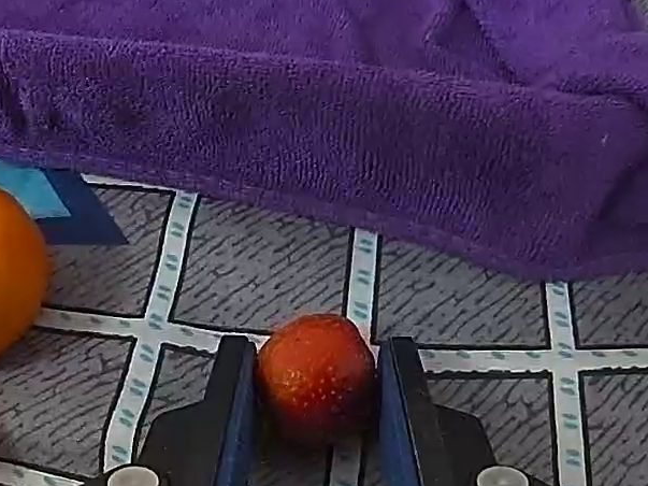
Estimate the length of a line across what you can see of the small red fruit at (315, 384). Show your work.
Real size: about 2.3 cm
Opposite edges: (311, 314), (319, 445)
Apparent size = sqrt((319 - 311)^2 + (445 - 314)^2) = 131 px
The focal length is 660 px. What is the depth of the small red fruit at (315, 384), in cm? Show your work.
Distance = focal length * real size / apparent size = 660 * 2.3 / 131 = 11.6 cm
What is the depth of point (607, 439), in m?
0.112
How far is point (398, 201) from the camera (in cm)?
14.0
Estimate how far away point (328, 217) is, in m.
0.146
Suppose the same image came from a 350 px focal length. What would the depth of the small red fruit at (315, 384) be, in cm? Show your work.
Distance = focal length * real size / apparent size = 350 * 2.3 / 131 = 6.1 cm
